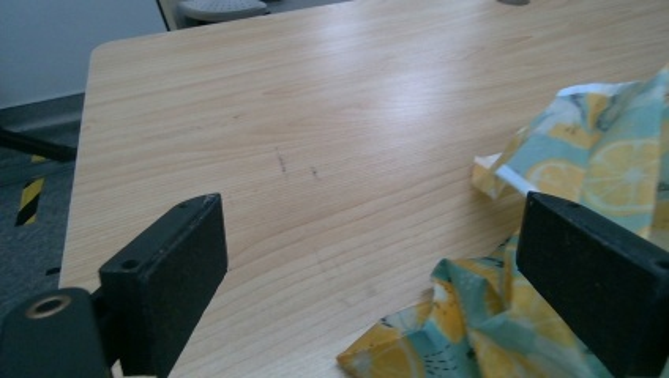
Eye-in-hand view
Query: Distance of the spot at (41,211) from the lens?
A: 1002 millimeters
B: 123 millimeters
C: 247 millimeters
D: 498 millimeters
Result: A
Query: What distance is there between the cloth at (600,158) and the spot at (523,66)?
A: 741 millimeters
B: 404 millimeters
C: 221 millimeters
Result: C
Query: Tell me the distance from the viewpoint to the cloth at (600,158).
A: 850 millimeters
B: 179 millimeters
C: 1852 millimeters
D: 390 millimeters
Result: B
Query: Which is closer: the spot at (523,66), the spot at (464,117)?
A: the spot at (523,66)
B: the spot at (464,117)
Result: B
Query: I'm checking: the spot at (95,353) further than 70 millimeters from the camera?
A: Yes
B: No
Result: B
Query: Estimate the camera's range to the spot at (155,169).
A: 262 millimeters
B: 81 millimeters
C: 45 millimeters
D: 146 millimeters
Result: A
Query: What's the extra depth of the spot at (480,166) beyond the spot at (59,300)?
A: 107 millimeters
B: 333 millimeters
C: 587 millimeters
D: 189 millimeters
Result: D
